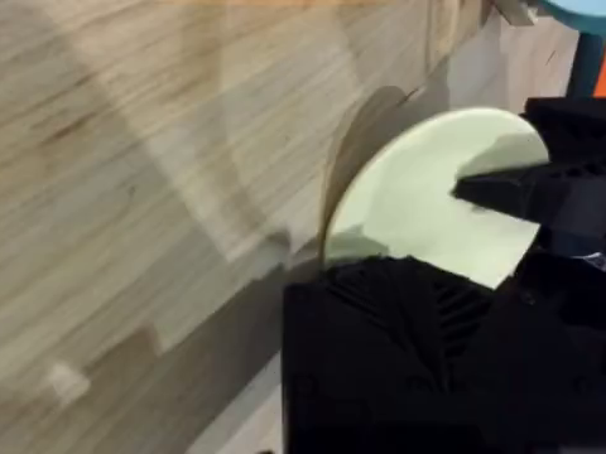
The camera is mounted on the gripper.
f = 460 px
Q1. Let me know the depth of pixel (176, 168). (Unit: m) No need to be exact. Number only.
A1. 0.12

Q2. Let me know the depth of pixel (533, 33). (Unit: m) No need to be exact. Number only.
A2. 0.43

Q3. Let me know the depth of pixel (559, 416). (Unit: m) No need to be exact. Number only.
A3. 0.11

